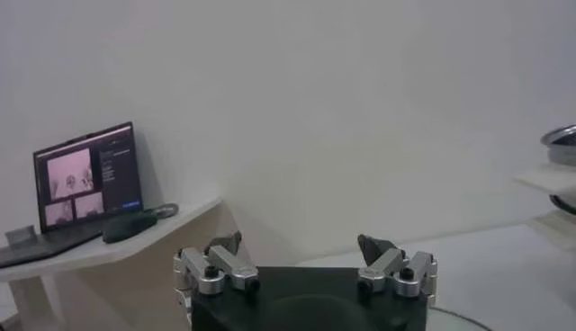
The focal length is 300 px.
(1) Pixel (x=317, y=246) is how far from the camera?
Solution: 75.2 centimetres.
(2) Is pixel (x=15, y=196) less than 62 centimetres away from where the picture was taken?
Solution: no
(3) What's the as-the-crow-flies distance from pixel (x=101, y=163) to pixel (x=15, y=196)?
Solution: It's about 42.5 centimetres.
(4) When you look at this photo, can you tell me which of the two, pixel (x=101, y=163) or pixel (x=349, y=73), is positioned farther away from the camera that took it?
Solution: Pixel (x=101, y=163) sits farther back.
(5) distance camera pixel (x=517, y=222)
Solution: It's about 62.8 centimetres away.
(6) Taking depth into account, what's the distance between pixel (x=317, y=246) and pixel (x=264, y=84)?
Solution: They're about 42.6 centimetres apart.
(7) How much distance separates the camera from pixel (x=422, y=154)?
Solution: About 66.5 centimetres from the camera.
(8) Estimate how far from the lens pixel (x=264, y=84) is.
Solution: 72.9 centimetres.
